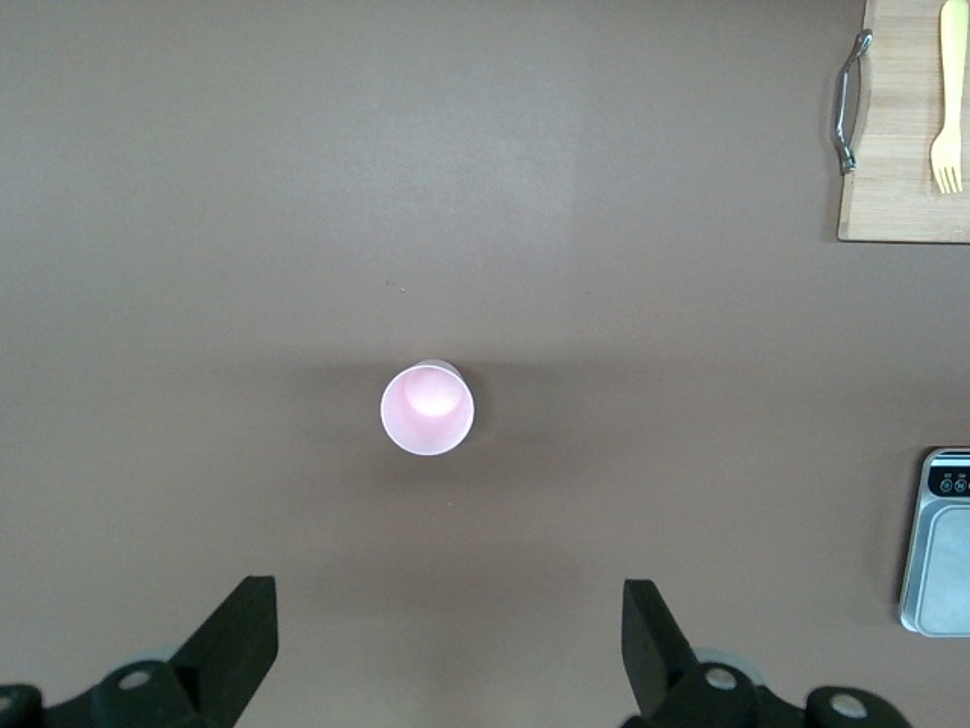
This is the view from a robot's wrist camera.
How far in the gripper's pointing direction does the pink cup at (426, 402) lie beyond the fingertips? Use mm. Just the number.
399
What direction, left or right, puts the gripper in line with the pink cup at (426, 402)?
left
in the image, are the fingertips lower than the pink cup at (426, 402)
yes
